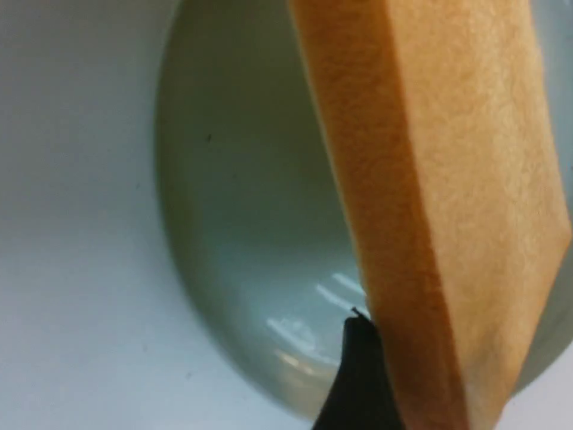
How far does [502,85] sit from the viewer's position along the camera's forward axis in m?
0.137

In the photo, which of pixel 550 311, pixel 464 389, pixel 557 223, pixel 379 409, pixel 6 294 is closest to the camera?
pixel 379 409

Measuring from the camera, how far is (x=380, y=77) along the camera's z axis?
0.092 metres

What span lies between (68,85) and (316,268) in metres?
0.086

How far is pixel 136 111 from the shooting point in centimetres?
13.7

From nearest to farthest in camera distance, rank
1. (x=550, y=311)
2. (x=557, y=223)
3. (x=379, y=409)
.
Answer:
(x=379, y=409), (x=557, y=223), (x=550, y=311)

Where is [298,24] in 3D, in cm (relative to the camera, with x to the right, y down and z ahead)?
(0.2, -3.4, 9.7)

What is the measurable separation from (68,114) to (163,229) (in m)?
0.037

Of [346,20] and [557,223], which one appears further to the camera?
[557,223]

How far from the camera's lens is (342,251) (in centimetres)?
17.0

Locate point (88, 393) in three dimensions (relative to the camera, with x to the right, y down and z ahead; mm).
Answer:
(-52, 47, 143)

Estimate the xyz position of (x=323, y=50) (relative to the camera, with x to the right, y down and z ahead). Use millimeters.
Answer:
(6, -29, 94)

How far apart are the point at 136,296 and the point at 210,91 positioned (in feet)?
0.190

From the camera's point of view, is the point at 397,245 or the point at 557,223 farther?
the point at 557,223

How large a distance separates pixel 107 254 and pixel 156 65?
1.96 inches

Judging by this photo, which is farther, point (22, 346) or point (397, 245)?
point (22, 346)

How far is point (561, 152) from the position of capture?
0.686ft

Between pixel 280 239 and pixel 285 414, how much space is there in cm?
5.9

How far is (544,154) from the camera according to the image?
6.48 inches

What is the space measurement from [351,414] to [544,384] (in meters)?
0.185

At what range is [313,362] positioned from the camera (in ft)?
0.562

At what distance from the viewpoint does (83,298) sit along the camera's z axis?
0.138m

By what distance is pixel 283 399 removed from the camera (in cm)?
17.1
